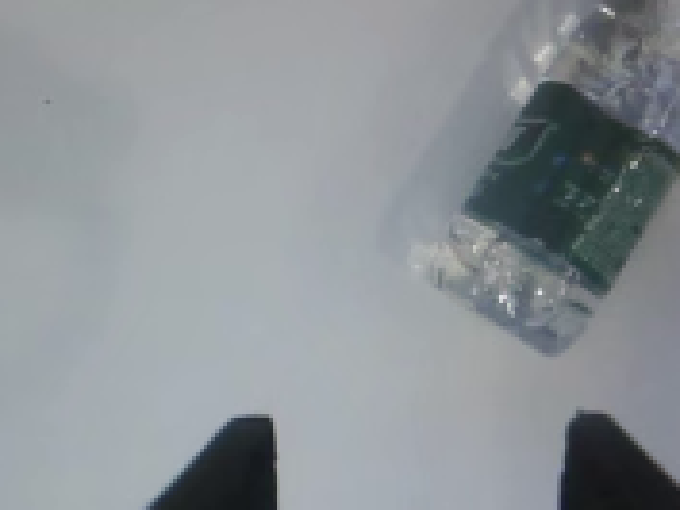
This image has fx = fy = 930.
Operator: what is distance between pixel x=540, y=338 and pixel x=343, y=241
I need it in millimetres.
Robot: ~92 mm
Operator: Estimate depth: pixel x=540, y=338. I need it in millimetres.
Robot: ~315 mm
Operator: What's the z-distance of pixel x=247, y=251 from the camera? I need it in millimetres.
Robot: ~371 mm
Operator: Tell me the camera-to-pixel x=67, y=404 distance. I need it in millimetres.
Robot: ~375 mm
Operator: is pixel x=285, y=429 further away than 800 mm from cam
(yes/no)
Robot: No
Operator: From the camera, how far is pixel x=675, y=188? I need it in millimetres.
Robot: ~358 mm
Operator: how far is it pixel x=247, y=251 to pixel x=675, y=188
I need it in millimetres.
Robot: ~170 mm
